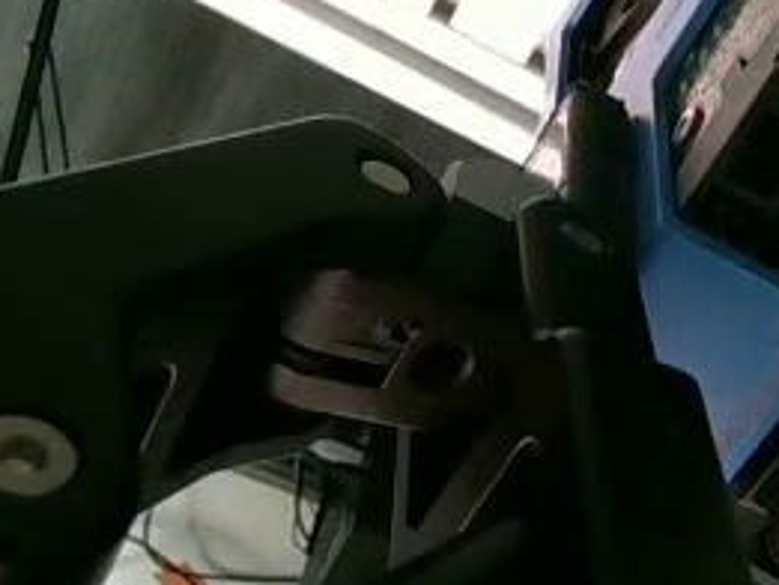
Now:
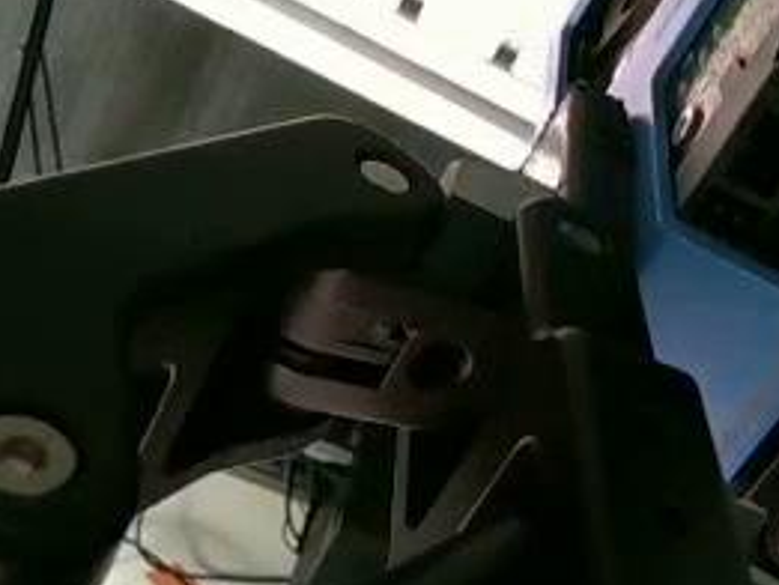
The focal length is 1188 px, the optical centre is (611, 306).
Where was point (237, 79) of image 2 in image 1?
[245, 77]
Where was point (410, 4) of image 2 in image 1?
[443, 6]
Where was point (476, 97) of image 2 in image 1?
[502, 98]
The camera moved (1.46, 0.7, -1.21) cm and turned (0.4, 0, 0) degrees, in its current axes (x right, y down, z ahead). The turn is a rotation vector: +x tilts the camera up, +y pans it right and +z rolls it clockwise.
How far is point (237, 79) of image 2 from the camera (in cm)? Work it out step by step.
In image 1: (245, 77)
Lens distortion: small
Without the rotation = (245, 77) rotated by (-0.4, 0, 0) degrees = (245, 86)
Shift in x = 245 − 237 = 8 px, too small to triangulate
Estimated depth ≈ 130.0 cm
